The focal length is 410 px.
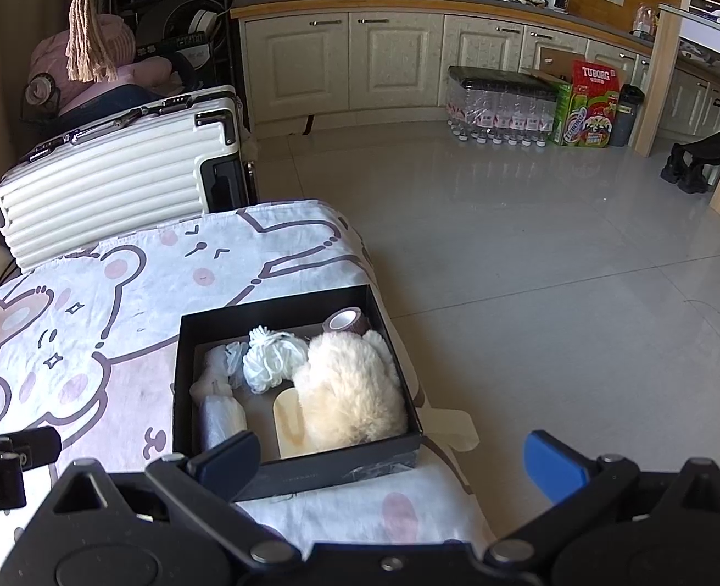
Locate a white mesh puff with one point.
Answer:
(272, 361)

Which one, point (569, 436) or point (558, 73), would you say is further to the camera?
point (558, 73)

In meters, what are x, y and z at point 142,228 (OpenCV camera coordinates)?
(-0.381, -0.119, 0.639)

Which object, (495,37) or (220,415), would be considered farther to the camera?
(495,37)

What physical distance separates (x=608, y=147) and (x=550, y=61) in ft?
1.468

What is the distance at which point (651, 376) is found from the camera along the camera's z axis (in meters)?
0.599

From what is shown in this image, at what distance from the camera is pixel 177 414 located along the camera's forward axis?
12.16 inches

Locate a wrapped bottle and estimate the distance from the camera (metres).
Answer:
(220, 419), 0.337 metres

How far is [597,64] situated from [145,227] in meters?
1.616

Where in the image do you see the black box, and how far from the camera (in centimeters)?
(289, 471), 28.6 centimeters

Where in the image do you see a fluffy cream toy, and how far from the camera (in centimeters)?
[352, 389], 31.2 centimeters

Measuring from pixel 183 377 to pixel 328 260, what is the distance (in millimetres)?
272

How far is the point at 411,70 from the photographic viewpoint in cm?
135.9

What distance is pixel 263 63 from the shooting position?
1230 mm

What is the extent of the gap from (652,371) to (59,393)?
94.5cm

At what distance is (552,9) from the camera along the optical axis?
1388 mm

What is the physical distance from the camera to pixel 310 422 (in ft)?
1.051

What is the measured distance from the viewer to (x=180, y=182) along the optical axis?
617 mm

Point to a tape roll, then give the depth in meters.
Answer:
(345, 321), 0.417 meters

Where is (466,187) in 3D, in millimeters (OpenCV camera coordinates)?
(294, -302, 1099)

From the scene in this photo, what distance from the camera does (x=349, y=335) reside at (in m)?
0.375

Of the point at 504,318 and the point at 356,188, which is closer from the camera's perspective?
the point at 504,318
